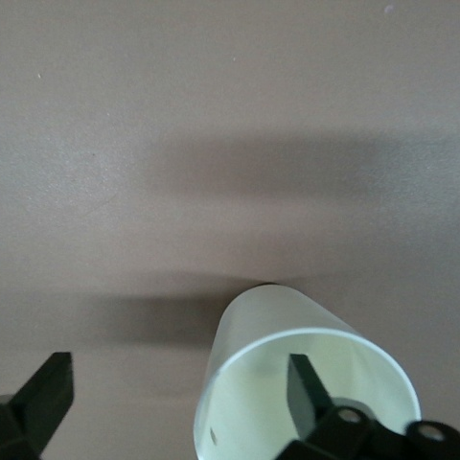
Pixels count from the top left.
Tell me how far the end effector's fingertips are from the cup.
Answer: 3.9 cm.
